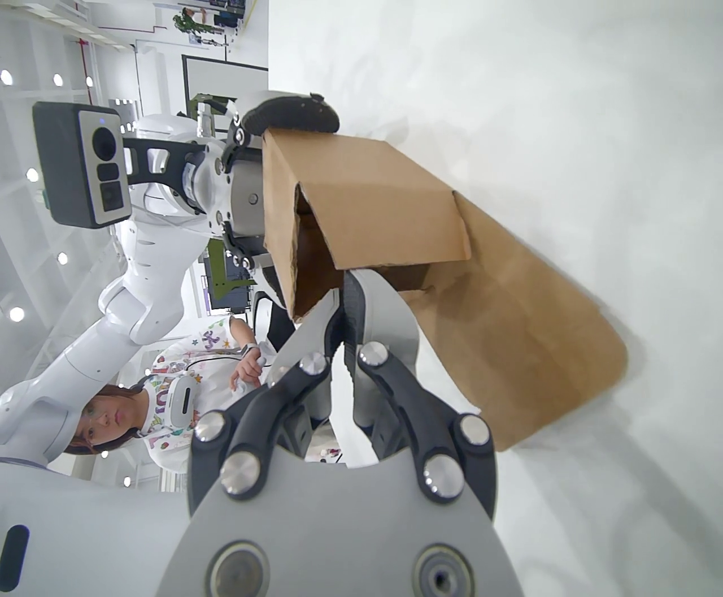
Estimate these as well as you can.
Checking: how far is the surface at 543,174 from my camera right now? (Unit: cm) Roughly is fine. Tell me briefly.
The distance from the camera to the surface at 543,174 is 9 centimeters.
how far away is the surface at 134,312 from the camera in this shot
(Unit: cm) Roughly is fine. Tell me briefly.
The camera sees the surface at 134,312 at a depth of 42 centimeters.
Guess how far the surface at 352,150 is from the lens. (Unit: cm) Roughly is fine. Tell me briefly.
The z-distance from the camera to the surface at 352,150 is 15 centimeters.
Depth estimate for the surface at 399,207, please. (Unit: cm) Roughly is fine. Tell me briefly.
The surface at 399,207 has a depth from the camera of 12 centimeters.
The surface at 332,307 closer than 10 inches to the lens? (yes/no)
yes
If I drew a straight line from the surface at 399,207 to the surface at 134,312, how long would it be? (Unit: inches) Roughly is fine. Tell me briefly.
distance from the surface at 399,207 to the surface at 134,312 is roughly 19 inches
